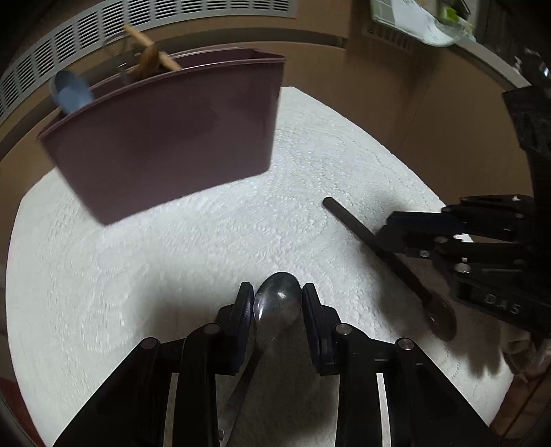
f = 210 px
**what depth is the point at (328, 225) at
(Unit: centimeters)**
That's 16.4 cm.

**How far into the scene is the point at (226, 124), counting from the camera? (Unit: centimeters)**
13.1 cm.

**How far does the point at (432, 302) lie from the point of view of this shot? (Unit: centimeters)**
Approximately 13.1 cm.

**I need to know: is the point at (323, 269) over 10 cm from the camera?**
Yes.

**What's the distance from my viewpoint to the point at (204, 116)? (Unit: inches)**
Looks like 4.6 in.

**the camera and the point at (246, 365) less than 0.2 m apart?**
Yes.

